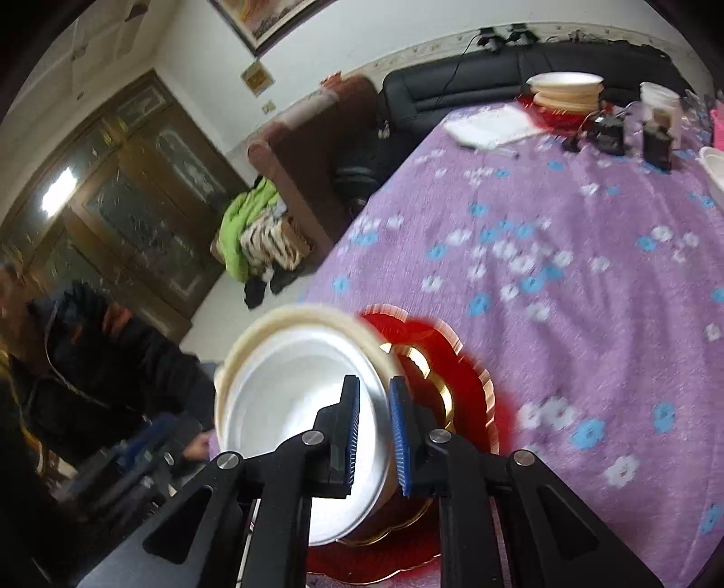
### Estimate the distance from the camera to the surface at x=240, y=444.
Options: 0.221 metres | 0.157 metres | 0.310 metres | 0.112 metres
0.157 metres

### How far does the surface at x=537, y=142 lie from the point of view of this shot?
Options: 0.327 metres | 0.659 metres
0.327 metres

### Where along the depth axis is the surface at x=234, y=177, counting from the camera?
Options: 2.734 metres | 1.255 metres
2.734 metres

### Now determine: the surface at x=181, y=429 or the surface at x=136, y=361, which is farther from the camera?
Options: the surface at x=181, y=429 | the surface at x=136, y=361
the surface at x=136, y=361

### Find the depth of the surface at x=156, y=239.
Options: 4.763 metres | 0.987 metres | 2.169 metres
2.169 metres

